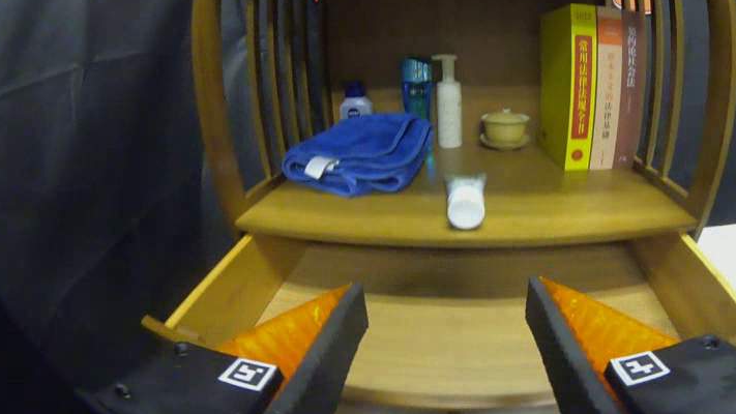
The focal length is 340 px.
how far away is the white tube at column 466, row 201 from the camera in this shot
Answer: The white tube at column 466, row 201 lies at roughly 13.6 inches from the camera.
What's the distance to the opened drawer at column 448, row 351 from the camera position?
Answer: The z-distance from the camera to the opened drawer at column 448, row 351 is 13.3 inches.
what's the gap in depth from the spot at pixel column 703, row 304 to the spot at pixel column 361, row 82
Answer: The difference in camera distance, the spot at pixel column 361, row 82 minus the spot at pixel column 703, row 304, is 17.0 inches.
